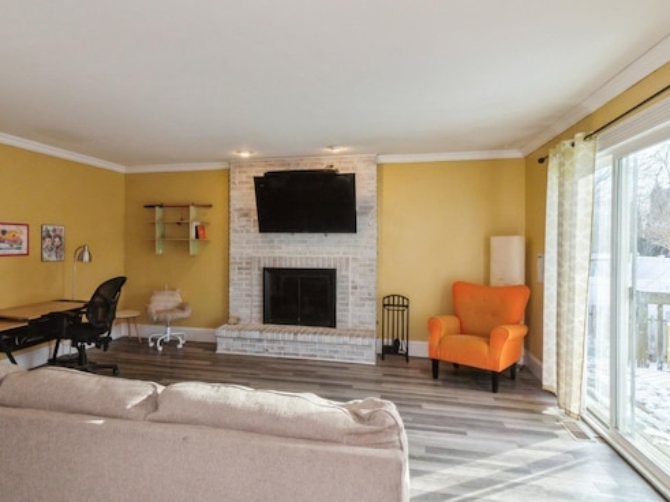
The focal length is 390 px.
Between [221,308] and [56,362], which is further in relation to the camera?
[221,308]

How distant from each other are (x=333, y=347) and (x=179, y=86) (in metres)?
3.40

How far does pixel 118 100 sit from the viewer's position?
291cm

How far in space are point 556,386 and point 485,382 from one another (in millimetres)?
624

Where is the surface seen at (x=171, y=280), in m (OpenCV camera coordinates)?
(-2.44, 0.43, 5.63)

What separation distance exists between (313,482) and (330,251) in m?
4.29

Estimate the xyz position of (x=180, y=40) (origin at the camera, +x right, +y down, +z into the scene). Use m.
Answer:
(-0.85, -1.15, 2.05)

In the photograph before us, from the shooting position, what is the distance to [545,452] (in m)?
2.87

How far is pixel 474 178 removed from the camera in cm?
508

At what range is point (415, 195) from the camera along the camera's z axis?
5.21 metres

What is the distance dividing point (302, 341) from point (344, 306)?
0.75 m

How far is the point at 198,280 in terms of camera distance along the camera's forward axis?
5.60 metres

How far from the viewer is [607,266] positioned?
10.8 feet

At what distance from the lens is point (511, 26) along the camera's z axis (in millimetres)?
2076

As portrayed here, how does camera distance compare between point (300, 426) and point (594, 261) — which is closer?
point (300, 426)

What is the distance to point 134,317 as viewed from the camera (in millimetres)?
5466

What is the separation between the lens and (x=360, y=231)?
5248 mm

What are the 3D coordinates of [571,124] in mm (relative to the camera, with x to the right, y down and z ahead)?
(2056, -1116, 3684)

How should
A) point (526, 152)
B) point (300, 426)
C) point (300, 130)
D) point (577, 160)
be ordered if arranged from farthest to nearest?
point (526, 152) > point (300, 130) > point (577, 160) > point (300, 426)

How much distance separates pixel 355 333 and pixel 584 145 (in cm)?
305

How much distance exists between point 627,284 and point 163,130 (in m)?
4.11

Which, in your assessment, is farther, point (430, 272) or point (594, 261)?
point (430, 272)

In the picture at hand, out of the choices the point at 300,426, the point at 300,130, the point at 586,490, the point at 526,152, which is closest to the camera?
the point at 300,426
